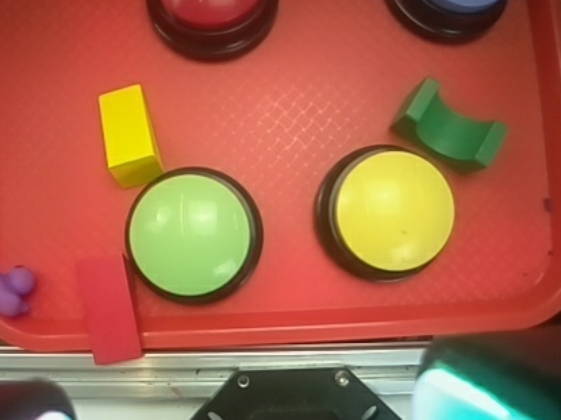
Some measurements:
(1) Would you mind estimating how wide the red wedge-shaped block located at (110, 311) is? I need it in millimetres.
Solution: 31 millimetres
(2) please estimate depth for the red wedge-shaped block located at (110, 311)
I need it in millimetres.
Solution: 266 millimetres
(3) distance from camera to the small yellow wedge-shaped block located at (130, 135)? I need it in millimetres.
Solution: 273 millimetres
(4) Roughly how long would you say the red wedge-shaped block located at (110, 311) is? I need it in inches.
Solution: 2.5 inches
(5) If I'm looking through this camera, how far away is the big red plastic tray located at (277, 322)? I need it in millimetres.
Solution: 285 millimetres
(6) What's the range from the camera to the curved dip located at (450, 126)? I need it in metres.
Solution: 0.278 metres
